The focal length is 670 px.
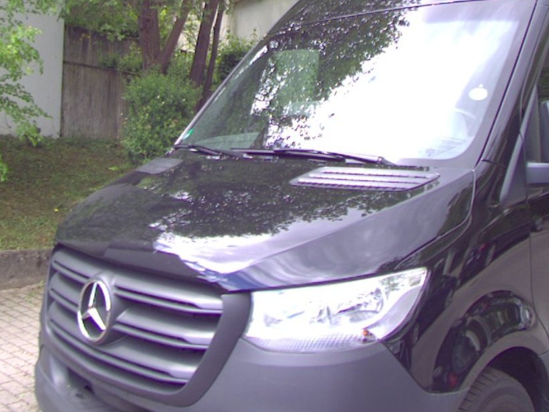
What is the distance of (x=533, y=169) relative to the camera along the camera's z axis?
8.09ft

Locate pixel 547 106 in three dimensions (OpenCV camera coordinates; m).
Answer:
(1.01, -0.37, 2.59)

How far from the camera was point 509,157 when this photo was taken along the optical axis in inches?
94.6

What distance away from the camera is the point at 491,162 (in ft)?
7.91

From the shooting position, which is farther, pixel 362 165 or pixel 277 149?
pixel 277 149

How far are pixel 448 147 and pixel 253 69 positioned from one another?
1338 millimetres

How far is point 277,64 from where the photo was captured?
3652 mm

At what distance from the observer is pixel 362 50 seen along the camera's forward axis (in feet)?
14.5

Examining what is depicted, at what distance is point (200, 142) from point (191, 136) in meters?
0.24

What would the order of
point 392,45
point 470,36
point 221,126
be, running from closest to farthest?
point 221,126
point 470,36
point 392,45

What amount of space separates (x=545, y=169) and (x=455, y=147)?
32cm

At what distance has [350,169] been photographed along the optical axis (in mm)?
2493

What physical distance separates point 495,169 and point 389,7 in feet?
3.69

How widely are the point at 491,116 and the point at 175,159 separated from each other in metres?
1.40

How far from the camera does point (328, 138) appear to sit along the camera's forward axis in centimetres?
283

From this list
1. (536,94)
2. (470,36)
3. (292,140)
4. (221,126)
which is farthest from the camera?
(470,36)

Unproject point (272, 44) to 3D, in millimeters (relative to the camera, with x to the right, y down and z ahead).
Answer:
(-7, -888, 3757)

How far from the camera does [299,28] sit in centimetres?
364

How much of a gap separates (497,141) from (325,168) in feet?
2.00

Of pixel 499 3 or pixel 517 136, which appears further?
pixel 499 3

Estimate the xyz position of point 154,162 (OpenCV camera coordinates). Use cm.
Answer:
(-58, -20, 322)

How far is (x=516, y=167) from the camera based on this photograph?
8.05 ft

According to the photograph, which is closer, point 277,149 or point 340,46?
point 277,149
